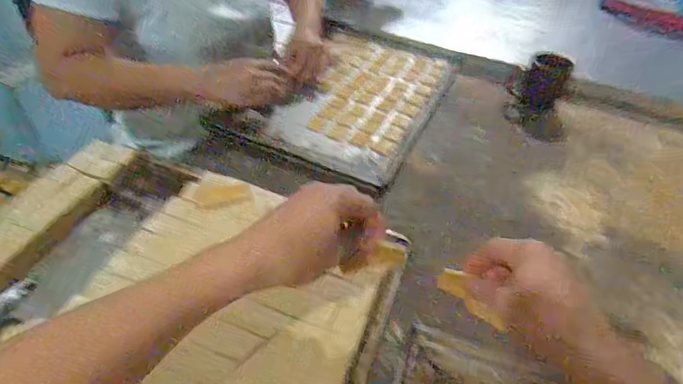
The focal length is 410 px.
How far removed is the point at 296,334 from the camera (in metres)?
0.389

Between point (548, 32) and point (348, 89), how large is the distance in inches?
32.04

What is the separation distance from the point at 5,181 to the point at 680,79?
136.0 cm

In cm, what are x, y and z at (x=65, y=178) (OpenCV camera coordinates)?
(-34.6, -1.7, 51.2)

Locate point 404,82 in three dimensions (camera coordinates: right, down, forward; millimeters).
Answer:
(124, -215, 800)

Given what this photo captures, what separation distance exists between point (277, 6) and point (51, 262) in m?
0.633

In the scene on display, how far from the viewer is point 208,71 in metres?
0.711

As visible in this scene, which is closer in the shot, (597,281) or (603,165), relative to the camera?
(597,281)

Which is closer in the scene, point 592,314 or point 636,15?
point 592,314

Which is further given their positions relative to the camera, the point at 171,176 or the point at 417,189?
the point at 417,189

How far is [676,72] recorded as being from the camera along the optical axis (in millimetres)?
1020

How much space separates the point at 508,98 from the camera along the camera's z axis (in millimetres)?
778

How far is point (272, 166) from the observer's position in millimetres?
587

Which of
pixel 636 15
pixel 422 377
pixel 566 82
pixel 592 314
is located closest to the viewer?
pixel 422 377

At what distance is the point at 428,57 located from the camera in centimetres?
87.0

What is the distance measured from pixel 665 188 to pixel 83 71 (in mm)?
915

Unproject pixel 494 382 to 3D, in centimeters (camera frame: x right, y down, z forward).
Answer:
(14.5, 18.1, 38.9)

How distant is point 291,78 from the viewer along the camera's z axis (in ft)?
2.349

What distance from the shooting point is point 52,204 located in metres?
0.502

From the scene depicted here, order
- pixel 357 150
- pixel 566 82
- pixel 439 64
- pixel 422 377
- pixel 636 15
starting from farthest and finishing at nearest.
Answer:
1. pixel 636 15
2. pixel 439 64
3. pixel 566 82
4. pixel 357 150
5. pixel 422 377

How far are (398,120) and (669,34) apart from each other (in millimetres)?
834

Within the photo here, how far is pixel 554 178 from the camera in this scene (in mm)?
627

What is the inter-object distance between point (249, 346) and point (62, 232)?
279 mm
